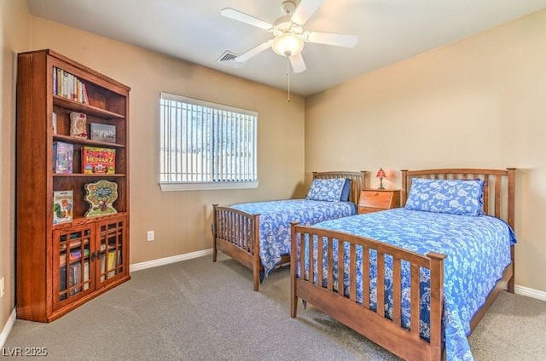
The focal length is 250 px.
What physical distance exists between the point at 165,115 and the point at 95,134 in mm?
887

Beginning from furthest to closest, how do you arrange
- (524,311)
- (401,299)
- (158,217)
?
(158,217) → (524,311) → (401,299)

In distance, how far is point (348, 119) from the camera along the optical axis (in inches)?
164

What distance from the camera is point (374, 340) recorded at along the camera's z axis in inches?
58.8

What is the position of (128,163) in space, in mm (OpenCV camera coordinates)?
(-1564, -189, 2748)

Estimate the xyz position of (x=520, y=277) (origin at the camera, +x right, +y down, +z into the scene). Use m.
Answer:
(2.46, 0.96, 2.52)

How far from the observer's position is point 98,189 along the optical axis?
2592 millimetres

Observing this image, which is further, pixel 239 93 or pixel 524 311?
pixel 239 93

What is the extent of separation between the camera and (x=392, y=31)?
2689mm

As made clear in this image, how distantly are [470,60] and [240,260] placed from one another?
3.42 meters

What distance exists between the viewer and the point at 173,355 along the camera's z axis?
1.62m

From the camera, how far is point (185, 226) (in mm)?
3449

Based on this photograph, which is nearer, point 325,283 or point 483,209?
point 325,283

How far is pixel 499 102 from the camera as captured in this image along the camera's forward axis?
8.67 feet

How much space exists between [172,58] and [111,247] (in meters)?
2.43

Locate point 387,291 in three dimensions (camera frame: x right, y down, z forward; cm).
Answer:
(66, 64, 145)

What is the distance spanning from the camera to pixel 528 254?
97.7 inches

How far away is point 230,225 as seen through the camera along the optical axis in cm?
309

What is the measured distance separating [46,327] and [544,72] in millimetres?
4760

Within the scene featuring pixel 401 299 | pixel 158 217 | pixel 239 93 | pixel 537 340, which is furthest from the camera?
pixel 239 93

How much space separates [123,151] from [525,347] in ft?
12.3

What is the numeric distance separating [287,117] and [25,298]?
13.3 ft

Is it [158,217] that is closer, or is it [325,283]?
[325,283]
